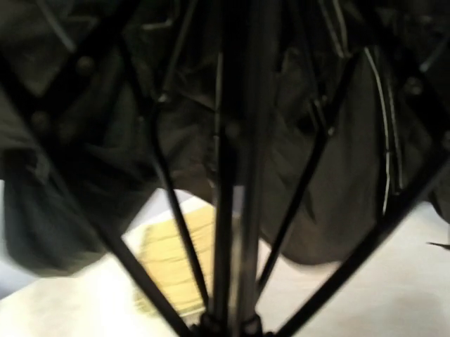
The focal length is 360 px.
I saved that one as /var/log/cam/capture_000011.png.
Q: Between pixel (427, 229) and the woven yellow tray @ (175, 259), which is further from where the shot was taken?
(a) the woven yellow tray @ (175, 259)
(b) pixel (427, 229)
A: (a) the woven yellow tray @ (175, 259)
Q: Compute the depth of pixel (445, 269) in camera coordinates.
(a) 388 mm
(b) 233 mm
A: (a) 388 mm
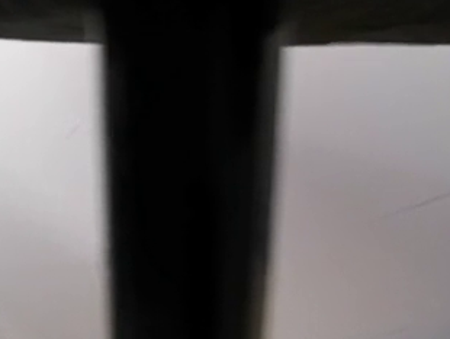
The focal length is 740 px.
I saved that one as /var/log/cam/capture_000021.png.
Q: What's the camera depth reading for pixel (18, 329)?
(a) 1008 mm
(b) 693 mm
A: (b) 693 mm
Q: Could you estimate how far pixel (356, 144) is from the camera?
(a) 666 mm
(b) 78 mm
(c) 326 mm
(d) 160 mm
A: (a) 666 mm
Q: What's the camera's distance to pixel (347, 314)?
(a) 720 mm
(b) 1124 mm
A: (a) 720 mm
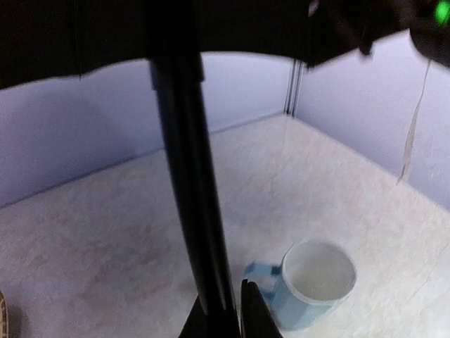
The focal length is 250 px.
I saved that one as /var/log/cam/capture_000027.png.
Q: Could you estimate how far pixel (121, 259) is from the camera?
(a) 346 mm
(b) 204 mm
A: (a) 346 mm
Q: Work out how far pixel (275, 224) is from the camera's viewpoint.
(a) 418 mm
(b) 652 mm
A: (a) 418 mm
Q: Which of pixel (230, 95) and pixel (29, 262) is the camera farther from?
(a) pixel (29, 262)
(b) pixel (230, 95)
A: (b) pixel (230, 95)
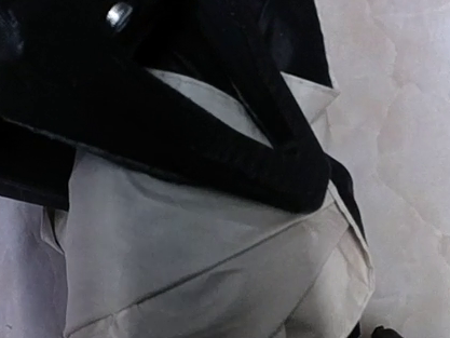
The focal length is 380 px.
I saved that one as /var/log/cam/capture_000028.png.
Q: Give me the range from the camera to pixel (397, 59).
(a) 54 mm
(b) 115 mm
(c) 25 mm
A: (b) 115 mm
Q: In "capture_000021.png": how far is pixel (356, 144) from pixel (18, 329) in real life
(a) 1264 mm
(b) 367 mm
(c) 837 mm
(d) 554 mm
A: (b) 367 mm
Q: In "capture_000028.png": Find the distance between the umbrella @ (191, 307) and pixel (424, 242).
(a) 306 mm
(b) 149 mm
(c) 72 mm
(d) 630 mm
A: (c) 72 mm
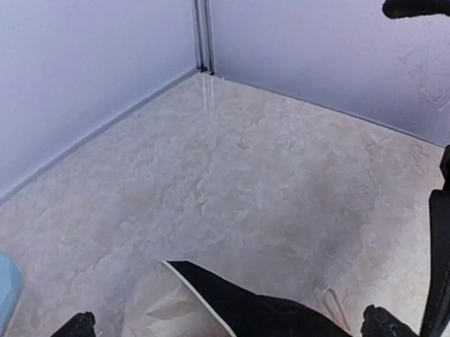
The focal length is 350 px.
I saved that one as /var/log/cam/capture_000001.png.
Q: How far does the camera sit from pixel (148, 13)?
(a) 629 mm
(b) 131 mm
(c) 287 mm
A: (a) 629 mm
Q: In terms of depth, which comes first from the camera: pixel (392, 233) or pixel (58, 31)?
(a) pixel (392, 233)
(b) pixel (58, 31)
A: (a) pixel (392, 233)
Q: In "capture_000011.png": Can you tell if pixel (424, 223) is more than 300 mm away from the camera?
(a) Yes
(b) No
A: (a) Yes
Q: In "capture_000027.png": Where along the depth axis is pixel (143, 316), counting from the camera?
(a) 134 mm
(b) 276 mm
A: (b) 276 mm
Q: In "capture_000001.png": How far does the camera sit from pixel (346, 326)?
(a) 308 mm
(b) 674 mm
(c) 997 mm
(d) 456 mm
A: (a) 308 mm
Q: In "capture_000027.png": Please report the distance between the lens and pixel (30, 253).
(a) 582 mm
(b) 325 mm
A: (b) 325 mm
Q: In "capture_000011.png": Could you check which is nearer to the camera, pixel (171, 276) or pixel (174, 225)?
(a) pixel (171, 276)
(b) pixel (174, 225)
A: (a) pixel (171, 276)
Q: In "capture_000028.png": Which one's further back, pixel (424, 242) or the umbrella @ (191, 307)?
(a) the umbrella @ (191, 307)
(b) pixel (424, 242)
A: (b) pixel (424, 242)
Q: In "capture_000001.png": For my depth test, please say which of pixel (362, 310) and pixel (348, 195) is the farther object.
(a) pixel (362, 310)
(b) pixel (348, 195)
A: (b) pixel (348, 195)
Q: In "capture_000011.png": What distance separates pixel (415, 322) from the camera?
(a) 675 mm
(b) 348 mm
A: (b) 348 mm
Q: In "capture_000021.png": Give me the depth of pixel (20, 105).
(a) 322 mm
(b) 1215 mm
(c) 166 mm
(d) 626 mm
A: (d) 626 mm
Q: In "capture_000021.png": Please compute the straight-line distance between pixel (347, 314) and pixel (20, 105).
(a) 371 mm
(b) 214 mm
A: (a) 371 mm
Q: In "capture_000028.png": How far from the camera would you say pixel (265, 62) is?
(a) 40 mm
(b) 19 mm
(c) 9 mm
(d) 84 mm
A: (d) 84 mm
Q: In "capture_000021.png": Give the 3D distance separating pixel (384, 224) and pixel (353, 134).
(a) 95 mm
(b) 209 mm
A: (a) 95 mm
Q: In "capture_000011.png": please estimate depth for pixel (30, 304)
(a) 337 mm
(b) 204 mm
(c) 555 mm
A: (c) 555 mm
